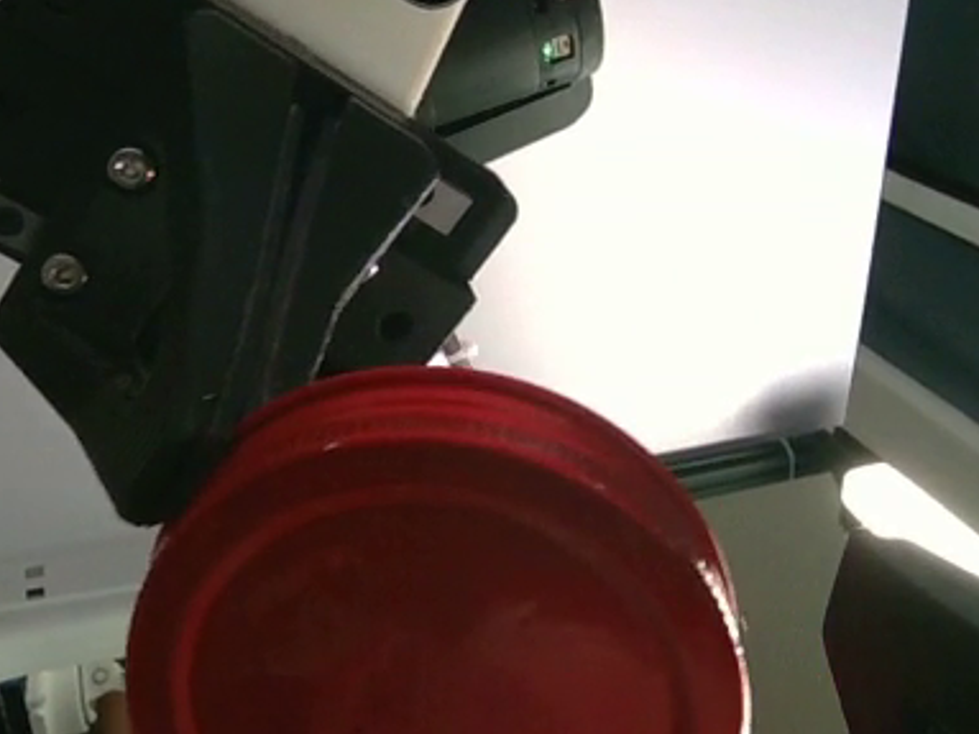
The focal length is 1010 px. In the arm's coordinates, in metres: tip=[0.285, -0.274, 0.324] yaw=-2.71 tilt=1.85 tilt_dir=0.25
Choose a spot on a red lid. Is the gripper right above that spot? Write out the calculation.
Red lid: pixel (438, 607)
Spot straight below the gripper: (366, 596)
Error right in the picture ≈ 0.002 m
Error up in the picture ≈ 0.001 m
Picture right, in the arm's axes = (cos(yaw), sin(yaw)) = (cos(-2.71), sin(-2.71)) = (-0.908, -0.418)
Picture up, in the arm's axes = (-sin(yaw), cos(yaw)) = (0.418, -0.908)
Move = error right * picture right + error up * picture up = 0.002 * (-0.908, -0.418) + 0.001 * (0.418, -0.908) = (-0.001, -0.002) m
Goal = tip + move = (0.285, -0.274) + (-0.001, -0.002) = (0.284, -0.276) m
Length of the move = sqrt((-0.001)^2 + (-0.002)^2) = 0.002 m
Lined up (within 0.02 m)? 0.002 < 0.02, so yes
